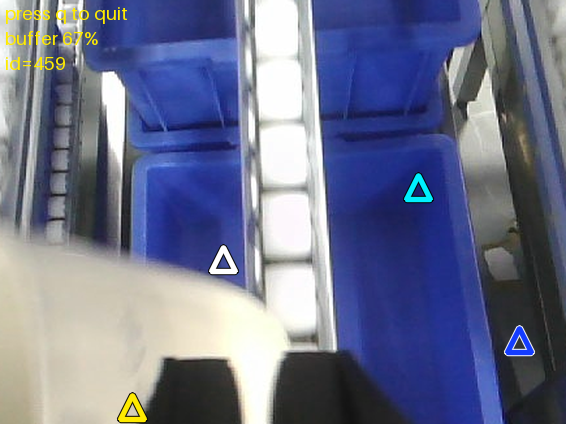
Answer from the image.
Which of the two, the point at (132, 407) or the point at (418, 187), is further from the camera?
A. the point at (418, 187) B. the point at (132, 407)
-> A
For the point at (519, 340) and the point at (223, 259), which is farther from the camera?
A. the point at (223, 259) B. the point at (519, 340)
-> B
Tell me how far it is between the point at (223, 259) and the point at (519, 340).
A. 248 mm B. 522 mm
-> B
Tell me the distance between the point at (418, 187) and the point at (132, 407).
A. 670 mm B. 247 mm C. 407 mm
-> A
